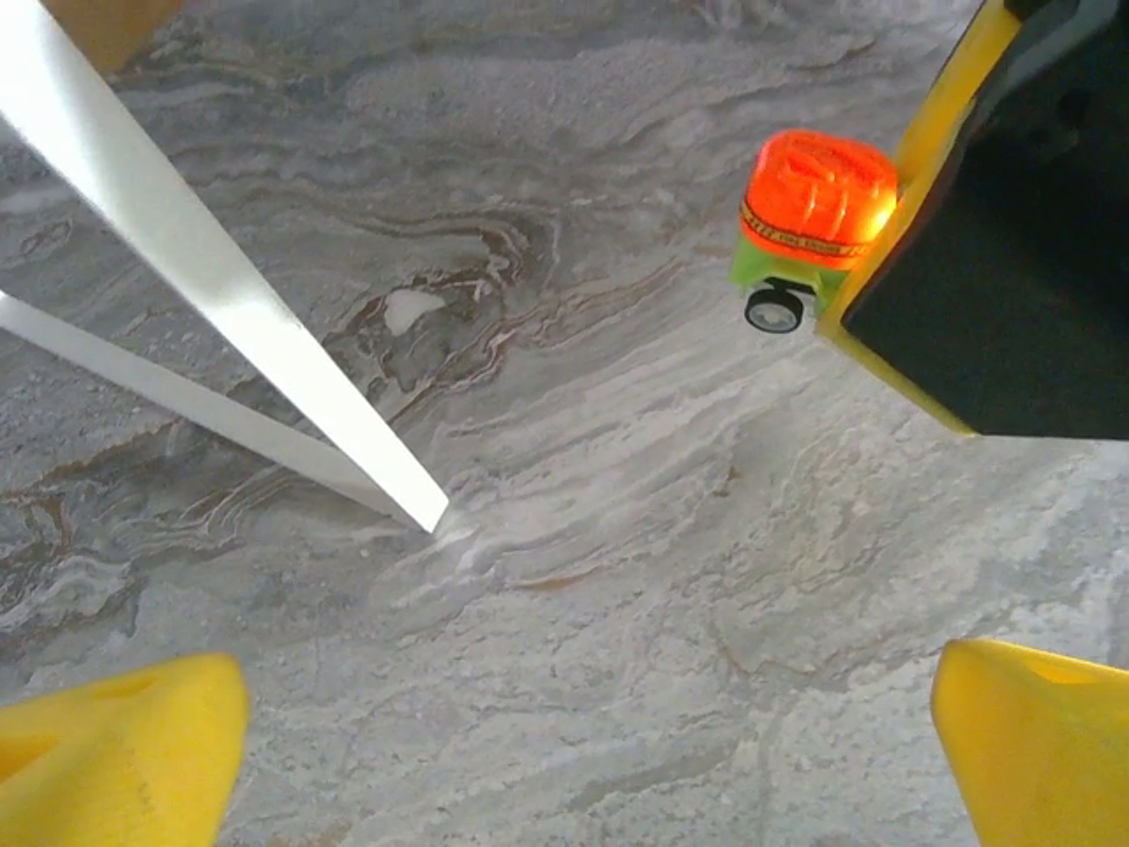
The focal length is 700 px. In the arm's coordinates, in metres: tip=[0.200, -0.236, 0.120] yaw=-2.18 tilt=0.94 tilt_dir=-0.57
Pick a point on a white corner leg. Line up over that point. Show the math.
White corner leg: at (60, 106)
Spot straight below the gripper: (604, 737)
Error right in the image ≈ -0.056 m
Error up in the image ≈ 0.054 m
Image right, in the arm's axes = (cos(yaw), sin(yaw)) = (cos(-2.18), sin(-2.18)) = (-0.572, -0.820)
Image up, in the arm's axes = (-sin(yaw), cos(yaw)) = (0.820, -0.572)
Move = error right * image right + error up * image up = -0.056 * (-0.572, -0.820) + 0.054 * (0.820, -0.572) = (0.076, 0.015) m
Goal = tip + move = (0.200, -0.236) + (0.076, 0.015) = (0.276, -0.221) m
Length of the move = sqrt(0.076^2 + 0.015^2) = 0.077 m
Lined up already (within 0.02 m)? 0.077 >= 0.02, so no
